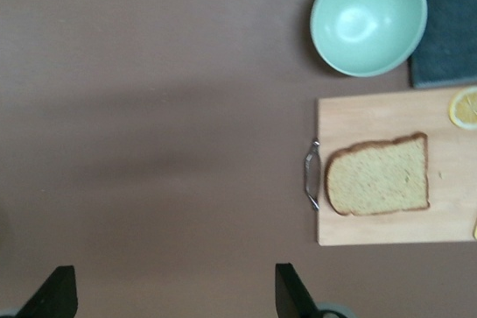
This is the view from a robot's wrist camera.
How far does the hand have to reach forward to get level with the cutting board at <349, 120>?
The cutting board at <349, 120> is 328 millimeters ahead.
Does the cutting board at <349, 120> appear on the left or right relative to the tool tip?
The cutting board at <349, 120>? right.
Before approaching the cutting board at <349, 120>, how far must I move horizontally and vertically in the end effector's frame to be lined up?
Move the gripper 230 millimeters right and 59 millimeters up.
